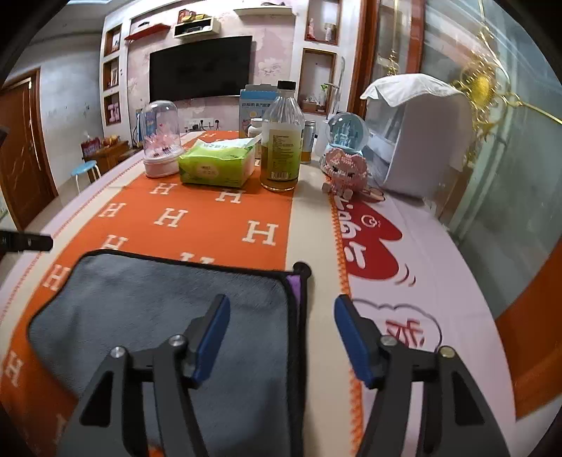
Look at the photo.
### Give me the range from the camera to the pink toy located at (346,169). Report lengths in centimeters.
Roughly 37.3 cm.

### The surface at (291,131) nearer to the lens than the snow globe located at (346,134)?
Yes.

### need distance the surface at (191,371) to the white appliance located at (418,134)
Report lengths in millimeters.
Roughly 493 mm.

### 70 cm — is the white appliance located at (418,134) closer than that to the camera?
Yes.

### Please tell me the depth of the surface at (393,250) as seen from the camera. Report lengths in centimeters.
Roughly 29.6 cm.

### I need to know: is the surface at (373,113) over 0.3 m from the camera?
Yes.

